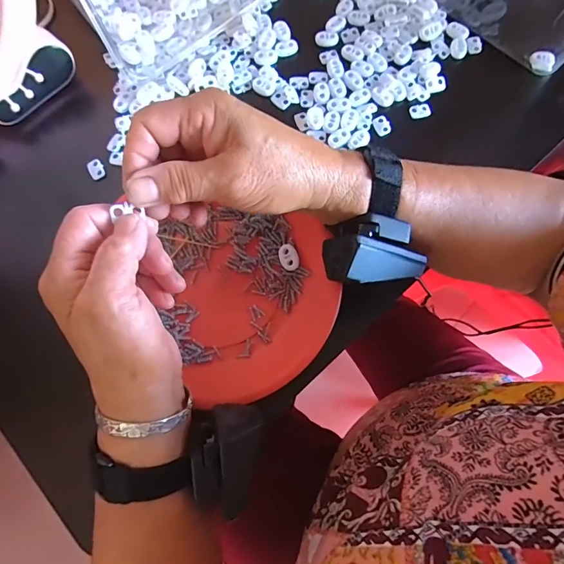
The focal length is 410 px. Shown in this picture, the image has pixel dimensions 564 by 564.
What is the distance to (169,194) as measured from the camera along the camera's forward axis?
0.226m

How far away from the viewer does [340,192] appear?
0.822ft

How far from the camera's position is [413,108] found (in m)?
0.383

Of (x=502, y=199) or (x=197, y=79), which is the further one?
(x=197, y=79)

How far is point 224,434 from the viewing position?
0.235 meters

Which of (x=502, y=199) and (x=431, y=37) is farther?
(x=431, y=37)

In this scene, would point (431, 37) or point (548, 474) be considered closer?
point (548, 474)

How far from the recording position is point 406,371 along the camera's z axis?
0.675 meters

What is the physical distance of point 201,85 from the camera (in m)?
0.386

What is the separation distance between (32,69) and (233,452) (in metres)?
0.361

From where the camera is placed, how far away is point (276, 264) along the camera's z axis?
336 millimetres

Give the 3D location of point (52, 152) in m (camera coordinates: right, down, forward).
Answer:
(-0.231, -0.130, 0.408)

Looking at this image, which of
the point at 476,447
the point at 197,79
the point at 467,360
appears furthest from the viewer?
the point at 467,360

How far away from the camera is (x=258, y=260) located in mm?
338

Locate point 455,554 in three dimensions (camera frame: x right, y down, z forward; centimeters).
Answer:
(8.8, 13.7, 20.4)

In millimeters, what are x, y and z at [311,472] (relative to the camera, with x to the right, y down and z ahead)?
(34, 217, 461)

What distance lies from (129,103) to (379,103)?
234 millimetres

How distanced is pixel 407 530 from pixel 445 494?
1.18 inches

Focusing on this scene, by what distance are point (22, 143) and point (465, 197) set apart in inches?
15.68

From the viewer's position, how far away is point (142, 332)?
8.25 inches

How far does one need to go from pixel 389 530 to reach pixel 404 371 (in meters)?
0.457

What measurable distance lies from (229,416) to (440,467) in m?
0.131

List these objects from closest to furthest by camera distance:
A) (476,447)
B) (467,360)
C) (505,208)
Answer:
(476,447) < (505,208) < (467,360)
